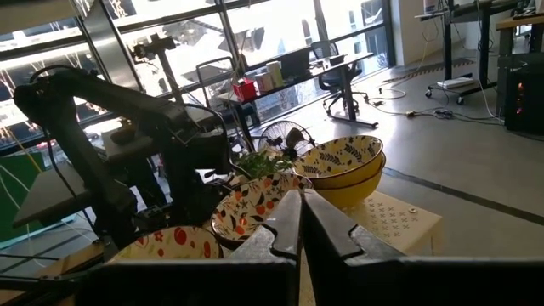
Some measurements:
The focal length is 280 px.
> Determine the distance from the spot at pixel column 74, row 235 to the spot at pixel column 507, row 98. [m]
About 4.02 metres.
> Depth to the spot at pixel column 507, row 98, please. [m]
About 2.30 metres.
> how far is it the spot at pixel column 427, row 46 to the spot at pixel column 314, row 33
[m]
About 2.23 metres.
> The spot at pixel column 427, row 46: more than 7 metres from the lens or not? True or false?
False.
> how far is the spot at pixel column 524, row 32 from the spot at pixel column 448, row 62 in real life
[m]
About 1.06 metres.
